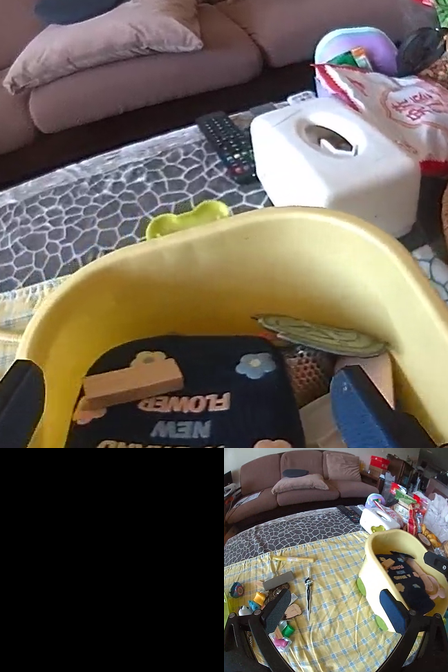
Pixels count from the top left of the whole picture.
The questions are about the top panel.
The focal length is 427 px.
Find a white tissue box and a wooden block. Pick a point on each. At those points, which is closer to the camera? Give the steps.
White tissue box: pixel (330, 171), depth ≈ 35.1 cm
Wooden block: pixel (131, 385), depth ≈ 21.1 cm
Depths: 21.1 < 35.1
Closer: wooden block
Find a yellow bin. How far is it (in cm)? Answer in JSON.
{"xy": [267, 233], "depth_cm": 24.6}
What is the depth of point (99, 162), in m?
0.65
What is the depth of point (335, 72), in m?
0.47
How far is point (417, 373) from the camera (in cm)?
19.2
